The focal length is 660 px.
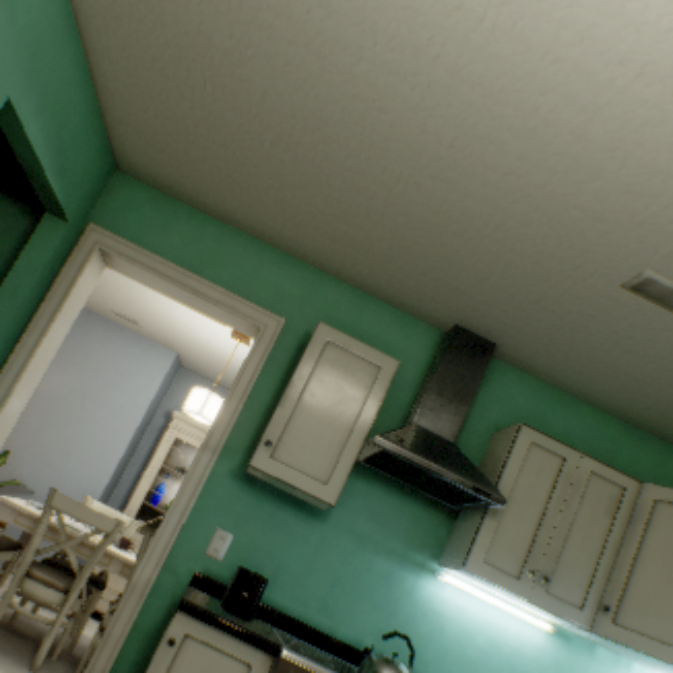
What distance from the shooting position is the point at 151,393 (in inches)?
239

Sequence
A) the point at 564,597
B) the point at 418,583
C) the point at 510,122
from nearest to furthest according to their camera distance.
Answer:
the point at 510,122 → the point at 564,597 → the point at 418,583

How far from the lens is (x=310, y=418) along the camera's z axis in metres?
2.78

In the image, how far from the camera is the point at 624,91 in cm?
173

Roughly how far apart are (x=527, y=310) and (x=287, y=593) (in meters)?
1.60

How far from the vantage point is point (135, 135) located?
2913mm

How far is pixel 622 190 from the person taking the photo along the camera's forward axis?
202cm

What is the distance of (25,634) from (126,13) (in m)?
3.79

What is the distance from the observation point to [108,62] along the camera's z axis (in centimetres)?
252

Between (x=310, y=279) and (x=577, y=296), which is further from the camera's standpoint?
(x=310, y=279)

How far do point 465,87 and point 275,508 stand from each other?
6.18 feet

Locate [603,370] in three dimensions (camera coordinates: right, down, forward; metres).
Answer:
(1.16, 0.17, 2.99)

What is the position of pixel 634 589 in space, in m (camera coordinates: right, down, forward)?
(1.23, 1.06, 2.73)

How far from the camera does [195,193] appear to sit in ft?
10.3

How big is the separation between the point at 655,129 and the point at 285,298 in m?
1.82

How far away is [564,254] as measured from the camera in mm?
2387

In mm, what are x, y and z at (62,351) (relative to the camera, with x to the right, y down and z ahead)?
(-2572, 162, 6046)

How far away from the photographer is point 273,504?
295 centimetres

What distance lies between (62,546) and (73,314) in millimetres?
1408

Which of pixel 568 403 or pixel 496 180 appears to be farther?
pixel 568 403

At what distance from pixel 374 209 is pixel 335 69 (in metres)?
0.66

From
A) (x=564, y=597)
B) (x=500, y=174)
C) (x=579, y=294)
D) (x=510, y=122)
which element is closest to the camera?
(x=510, y=122)

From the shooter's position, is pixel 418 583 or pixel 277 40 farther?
pixel 418 583
